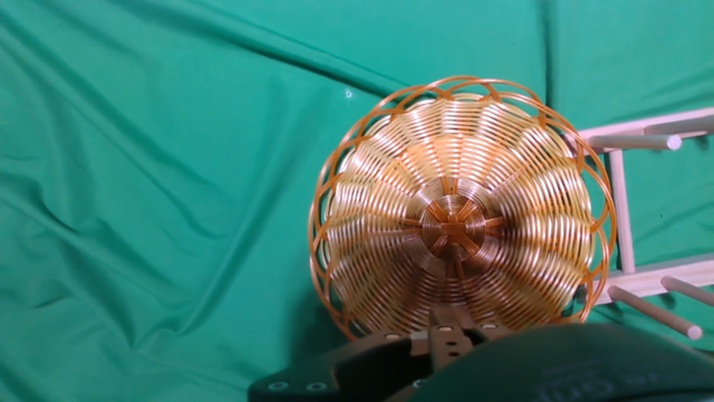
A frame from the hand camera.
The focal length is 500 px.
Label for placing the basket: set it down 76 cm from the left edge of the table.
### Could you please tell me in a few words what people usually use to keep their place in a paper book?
A bookmark

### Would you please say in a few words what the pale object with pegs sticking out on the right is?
A wooden rack

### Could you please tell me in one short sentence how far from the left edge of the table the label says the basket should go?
The label says it should go 76 cm from the left edge.

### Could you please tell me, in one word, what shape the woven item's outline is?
Round

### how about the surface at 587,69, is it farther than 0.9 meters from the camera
No.

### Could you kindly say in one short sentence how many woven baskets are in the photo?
There is one woven basket.

